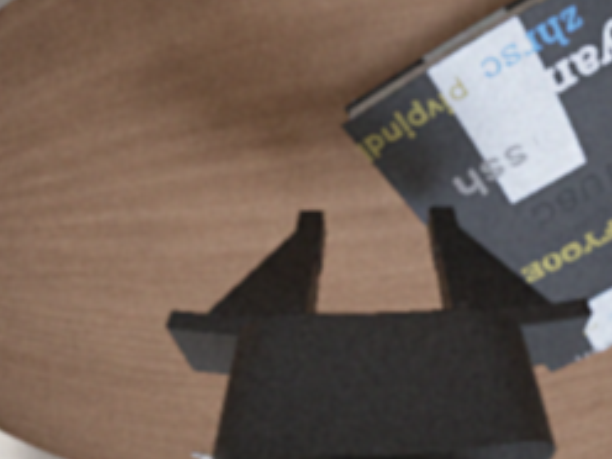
Input: From the book at 586,129, how far is the point at 220,218?
Output: About 148 millimeters.
Input: Depth check: which is nearer the camera, the book at 586,129 or the point at 55,119?
Output: The book at 586,129 is nearer the lens.
Input: How much more distant than the point at 425,65 is the point at 220,218?
Output: The point at 220,218 is 60 millimeters farther back.
